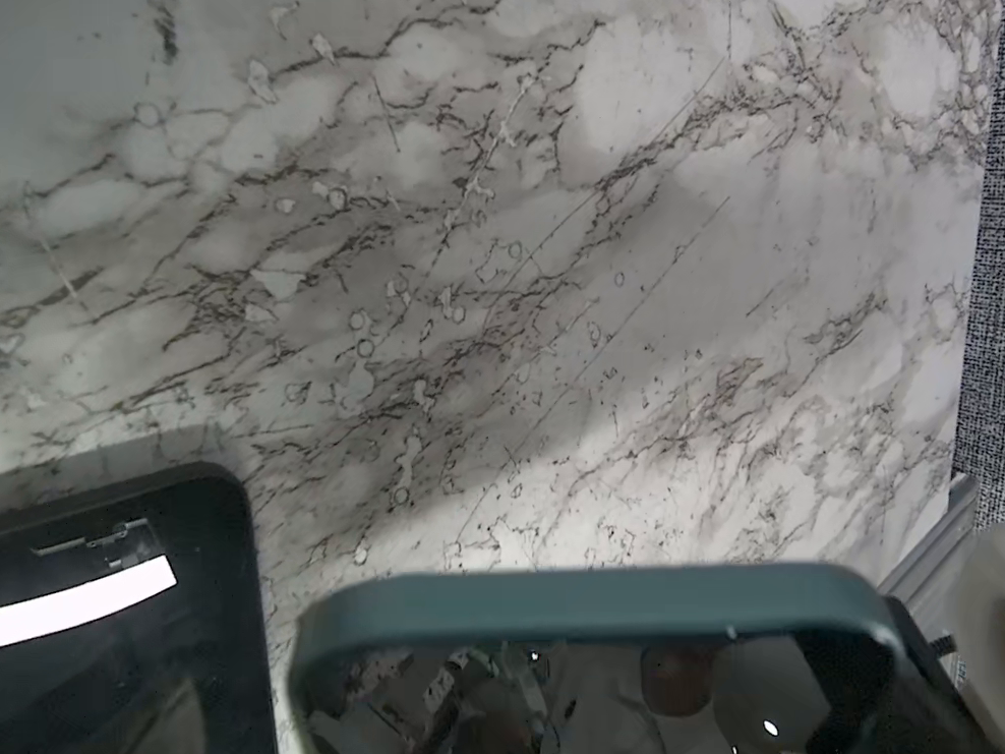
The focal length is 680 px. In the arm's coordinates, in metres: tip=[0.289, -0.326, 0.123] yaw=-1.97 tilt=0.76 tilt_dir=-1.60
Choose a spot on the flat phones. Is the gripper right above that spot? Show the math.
Flat phones: pixel (76, 706)
Spot straight below the gripper: (237, 466)
Offset right in the image ≈ -0.040 m
Offset up in the image ≈ -0.044 m
Image right, in the arm's axes = (cos(yaw), sin(yaw)) = (cos(-1.97), sin(-1.97)) = (-0.389, -0.921)
Image up, in the arm's axes = (-sin(yaw), cos(yaw)) = (0.921, -0.389)
Move = offset right × image right + offset up × image up = -0.040 × (-0.389, -0.921) + (-0.044) × (0.921, -0.389) = (-0.025, 0.054) m
Target = tip + move = (0.289, -0.326) + (-0.025, 0.054) = (0.264, -0.272) m
Distance to move = √((-0.025)² + 0.054²) = 0.060 m
Lined up (within 0.02 m)? 0.060 ≥ 0.02, so no
